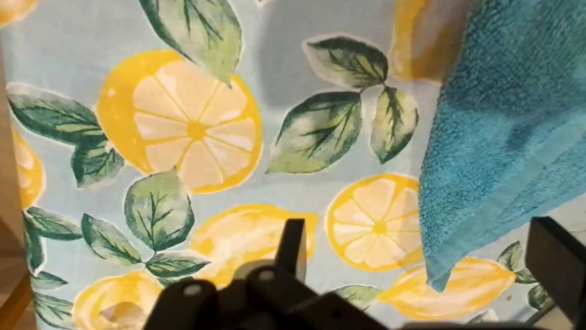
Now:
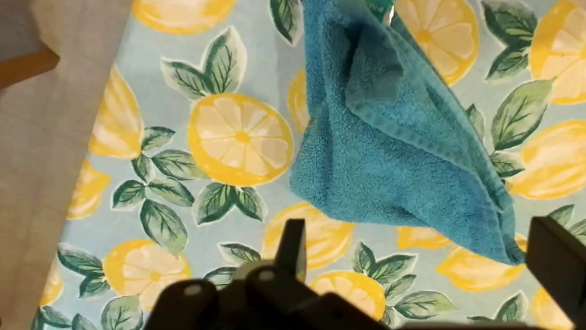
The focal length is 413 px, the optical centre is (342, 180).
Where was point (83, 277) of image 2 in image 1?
[71, 147]
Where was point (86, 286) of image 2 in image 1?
[82, 164]
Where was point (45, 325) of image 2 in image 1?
[43, 239]
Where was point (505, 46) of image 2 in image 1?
out of view
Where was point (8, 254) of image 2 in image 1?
hidden
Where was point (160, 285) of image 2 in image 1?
[209, 146]
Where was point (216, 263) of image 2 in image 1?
[304, 85]
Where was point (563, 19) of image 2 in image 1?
out of view
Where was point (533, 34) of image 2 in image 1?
out of view
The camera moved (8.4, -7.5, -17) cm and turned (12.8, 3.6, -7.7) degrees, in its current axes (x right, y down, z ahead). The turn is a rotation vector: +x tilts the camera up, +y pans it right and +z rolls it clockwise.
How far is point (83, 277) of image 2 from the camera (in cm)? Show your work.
Match in image 1: (71, 147)
Lens distortion: small
With the camera's turn undone = (71, 147) rotated by (-12.8, -3.6, 7.7) degrees = (34, 200)
Parallax in y = 200 - 277 = -77 px
Pixels from centre = 200 - 180 = 20 px
Depth = (focal length * move down - pixels from centre * move ahead) / parallax = (413 * (-7.5) - 20 * (-17)) / (-77) = (-3097.5 - (-340)) / (-77) = -2757.5 / (-77) = 35.8 cm
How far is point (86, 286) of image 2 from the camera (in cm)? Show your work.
Match in image 1: (82, 164)
Lens distortion: small
With the camera's turn undone = (82, 164) rotated by (-12.8, -3.6, 7.7) degrees = (41, 220)
Parallax in y = 220 - 286 = -66 px
Pixels from centre = 220 - 180 = 40 px
Depth = (focal length * move down - pixels from centre * move ahead) / parallax = (413 * (-7.5) - 40 * (-17)) / (-66) = (-3097.5 - (-680)) / (-66) = -2417.5 / (-66) = 36.6 cm
